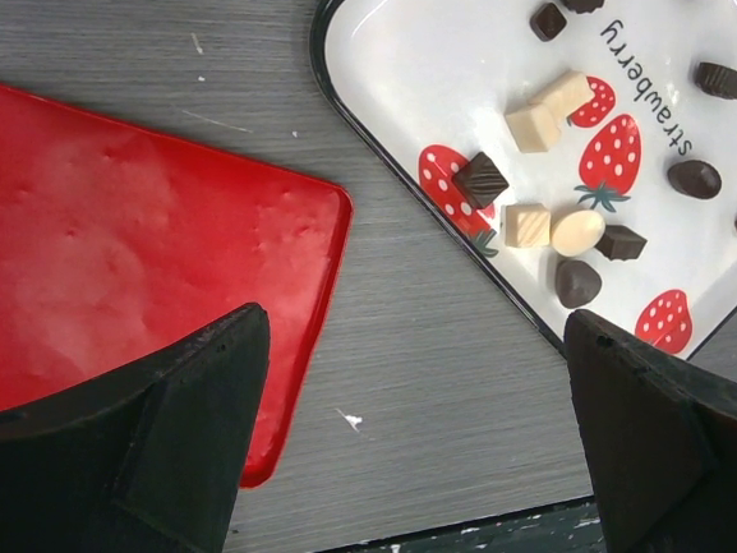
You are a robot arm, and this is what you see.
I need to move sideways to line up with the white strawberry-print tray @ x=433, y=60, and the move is 8 millimetres to the right.
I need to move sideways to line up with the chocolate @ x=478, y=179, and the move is 35 millimetres to the right.
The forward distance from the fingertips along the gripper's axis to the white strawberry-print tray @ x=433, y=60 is 208 millimetres.
